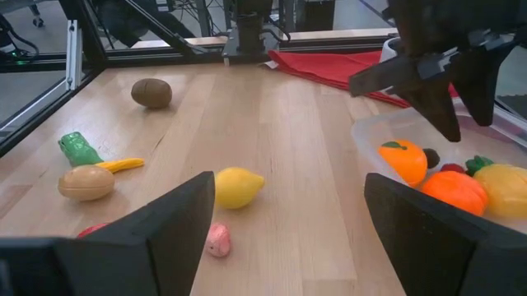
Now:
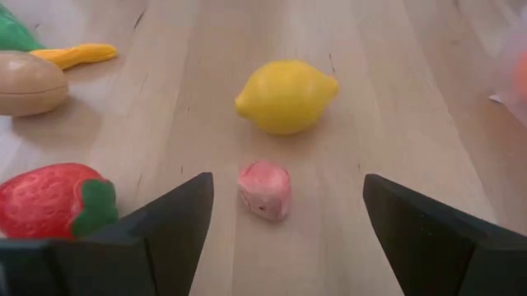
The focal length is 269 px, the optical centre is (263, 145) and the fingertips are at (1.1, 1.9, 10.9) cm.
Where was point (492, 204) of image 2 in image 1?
[352, 249]
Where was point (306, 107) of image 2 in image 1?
[244, 193]
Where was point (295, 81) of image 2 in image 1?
[238, 178]
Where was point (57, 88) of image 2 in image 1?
[109, 184]
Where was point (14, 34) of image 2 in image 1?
[89, 155]
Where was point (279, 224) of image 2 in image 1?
[222, 259]
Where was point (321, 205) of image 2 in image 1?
[249, 249]
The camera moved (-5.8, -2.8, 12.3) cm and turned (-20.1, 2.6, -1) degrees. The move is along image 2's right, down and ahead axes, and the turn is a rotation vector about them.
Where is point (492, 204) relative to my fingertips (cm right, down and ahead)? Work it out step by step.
Same point in image 1: (352, 249)
Lens distortion: small
Without the rotation = (352, 249) rotated by (20.1, -2.6, 1) degrees = (332, 150)
Parallax in x = 332 - 492 = -160 px
Pixels from centre = 332 - 263 = 69 px
Depth = (focal length * move right - pixels from centre * move ahead) / parallax = (269 * (-5.8) - 69 * 12.3) / (-160) = (-1560.2 - 848.7) / (-160) = -2408.9 / (-160) = 15.1 cm
Right of the camera ~ 13.1 cm
Down from the camera ~ 3.3 cm
Offset = (right, down, depth) - fingertips = (13.1, 3.3, 15.1) - (1.1, 1.9, 10.9) = (12.0, 1.4, 4.2) cm
Between the fingers? no
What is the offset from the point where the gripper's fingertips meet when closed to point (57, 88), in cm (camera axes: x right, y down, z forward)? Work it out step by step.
Same point in image 1: (109, 184)
Lens distortion: small
Without the rotation = (109, 184) rotated by (20.1, -2.6, 1) degrees = (90, 85)
Parallax in x = 90 - 57 = 33 px
Pixels from centre = 90 - 263 = -173 px
Depth = (focal length * move right - pixels from centre * move ahead) / parallax = (269 * (-5.8) - (-173) * 12.3) / 33 = (-1560.2 - (-2127.9)) / 33 = 567.7 / 33 = 17.2 cm
Right of the camera ~ -13.3 cm
Down from the camera ~ -3.7 cm
Offset = (right, down, depth) - fingertips = (-13.3, -3.7, 17.2) - (1.1, 1.9, 10.9) = (-14.4, -5.6, 6.3) cm
Between the fingers? no
